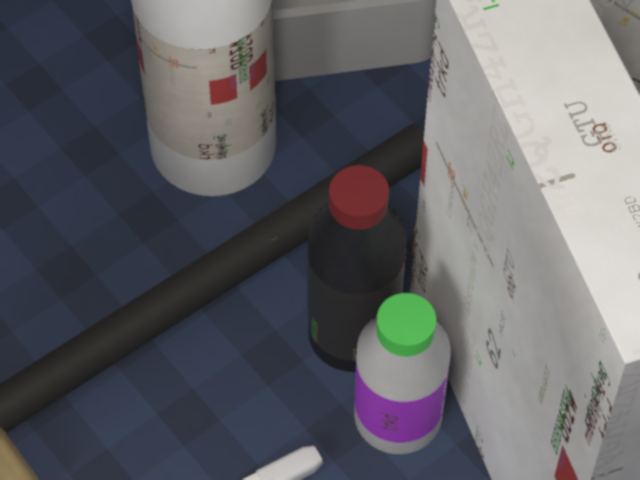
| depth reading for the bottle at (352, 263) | 104.9 cm |
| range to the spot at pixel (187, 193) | 120.7 cm |
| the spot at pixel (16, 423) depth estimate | 111.6 cm |
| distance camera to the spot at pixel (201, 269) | 115.2 cm |
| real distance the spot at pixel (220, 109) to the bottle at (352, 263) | 13.6 cm |
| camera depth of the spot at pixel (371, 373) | 105.7 cm |
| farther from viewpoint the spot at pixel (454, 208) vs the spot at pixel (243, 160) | the spot at pixel (243, 160) |
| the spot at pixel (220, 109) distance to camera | 112.8 cm |
